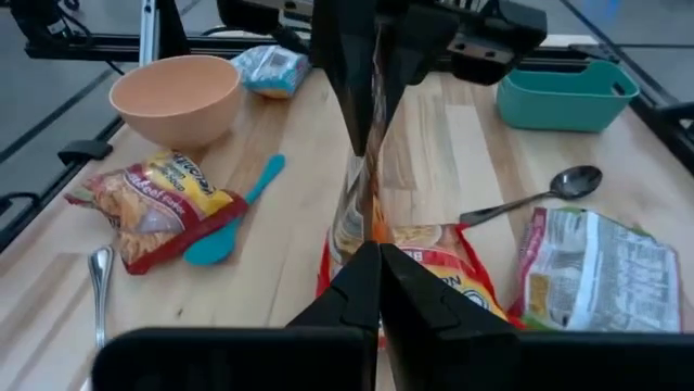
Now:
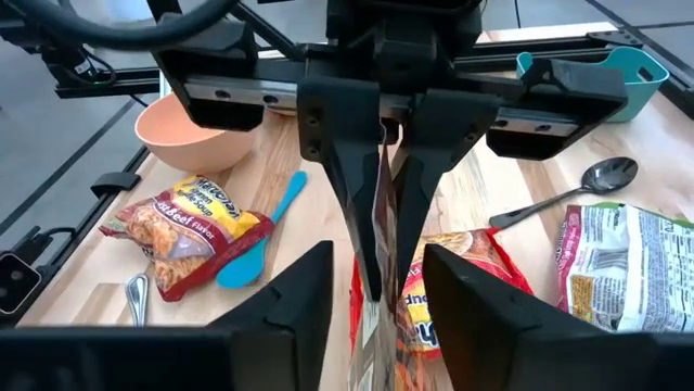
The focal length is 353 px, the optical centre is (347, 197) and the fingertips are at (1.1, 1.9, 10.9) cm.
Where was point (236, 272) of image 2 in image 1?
[206, 249]
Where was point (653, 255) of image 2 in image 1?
[606, 259]
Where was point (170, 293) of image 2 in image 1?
[135, 267]
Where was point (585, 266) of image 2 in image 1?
[544, 265]
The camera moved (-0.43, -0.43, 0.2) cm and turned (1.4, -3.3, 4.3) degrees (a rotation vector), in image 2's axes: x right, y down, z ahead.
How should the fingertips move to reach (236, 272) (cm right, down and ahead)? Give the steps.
In image 1: (206, 249)
Lens distortion: small
Without the rotation = (206, 249) rotated by (-1.4, 3.3, -4.3) degrees = (233, 266)
Shift in y = 266 − 272 = -6 px, too small to triangulate
Estimated depth ≈ 33.0 cm
Right of the camera = (x − centre x) × depth ÷ focal length = (236 − 347) × 33.0 ÷ 353 = -10.4 cm
Down from the camera = (y − centre y) × depth ÷ focal length = (272 − 197) × 33.0 ÷ 353 = 7.0 cm
Offset = (right, down, depth) − fingertips = (-10.4, 7.0, 33.0) − (1.1, 1.9, 10.9) = (-11.5, 5.1, 22.1) cm
Between the fingers? no
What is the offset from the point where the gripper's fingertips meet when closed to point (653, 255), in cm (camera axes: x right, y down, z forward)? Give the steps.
In image 1: (606, 259)
Lens distortion: small
Without the rotation = (606, 259) rotated by (-1.4, 3.3, -4.3) degrees = (644, 250)
Shift in x = 644 − 653 = -9 px, too small to triangulate
Estimated depth ≈ 25.7 cm
Right of the camera ≈ 22.6 cm
Down from the camera ≈ 4.3 cm
Offset = (right, down, depth) − fingertips = (22.6, 4.3, 25.7) − (1.1, 1.9, 10.9) = (21.5, 2.4, 14.8) cm
Between the fingers? no
